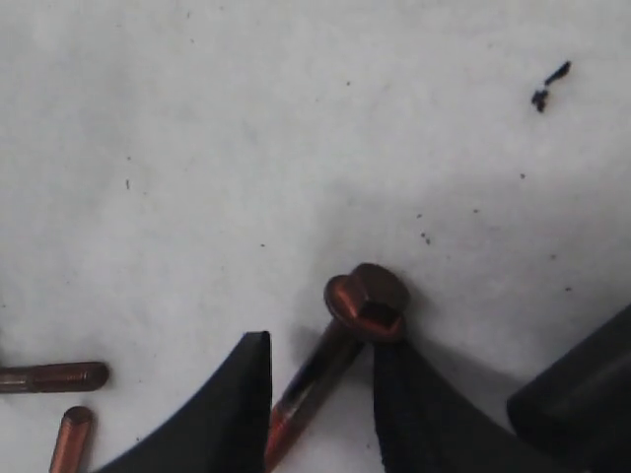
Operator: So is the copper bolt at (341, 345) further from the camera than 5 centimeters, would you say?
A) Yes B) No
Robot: A) Yes
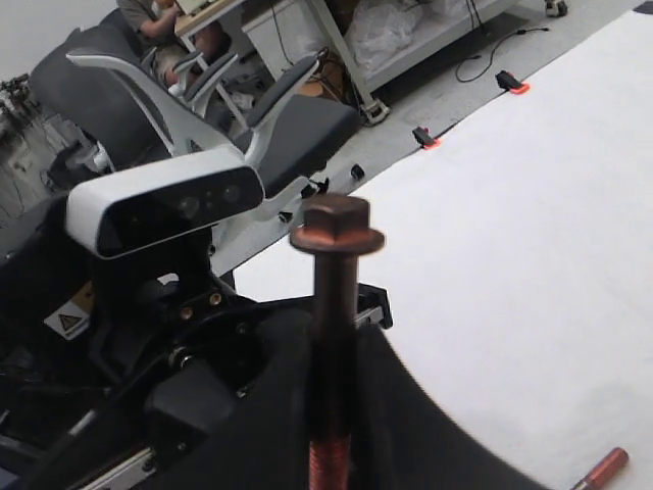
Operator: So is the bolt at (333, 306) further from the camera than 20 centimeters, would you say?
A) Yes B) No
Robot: B) No
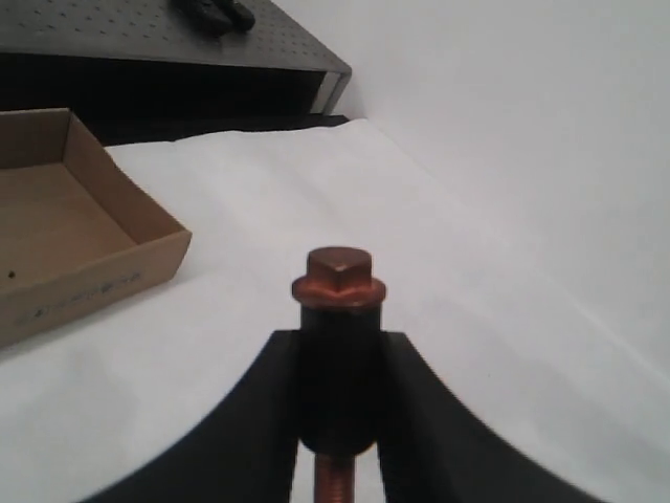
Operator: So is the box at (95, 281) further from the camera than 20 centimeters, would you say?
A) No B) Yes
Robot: B) Yes
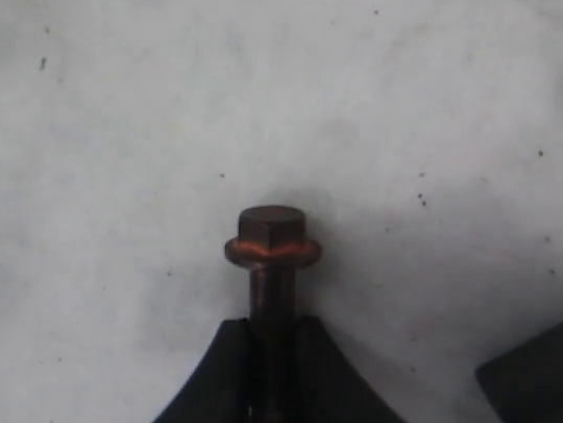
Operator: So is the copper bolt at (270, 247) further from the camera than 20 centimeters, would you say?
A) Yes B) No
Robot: B) No
